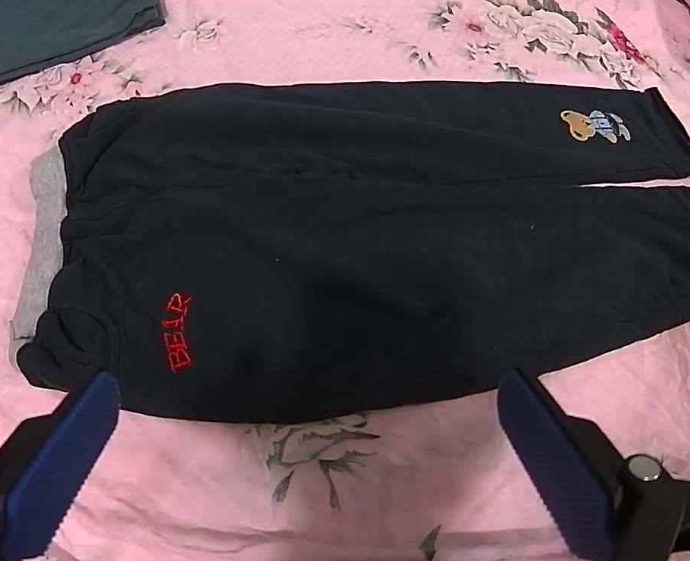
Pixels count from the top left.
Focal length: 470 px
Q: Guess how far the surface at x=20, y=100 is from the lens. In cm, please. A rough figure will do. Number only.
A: 39
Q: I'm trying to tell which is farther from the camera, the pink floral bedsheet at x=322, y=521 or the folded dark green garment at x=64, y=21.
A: folded dark green garment
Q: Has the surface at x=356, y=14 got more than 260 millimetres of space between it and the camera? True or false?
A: True
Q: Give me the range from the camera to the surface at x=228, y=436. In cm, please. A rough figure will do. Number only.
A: 26
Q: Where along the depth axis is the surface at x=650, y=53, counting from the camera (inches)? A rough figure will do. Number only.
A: 21
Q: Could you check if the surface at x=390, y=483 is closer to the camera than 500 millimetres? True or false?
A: True
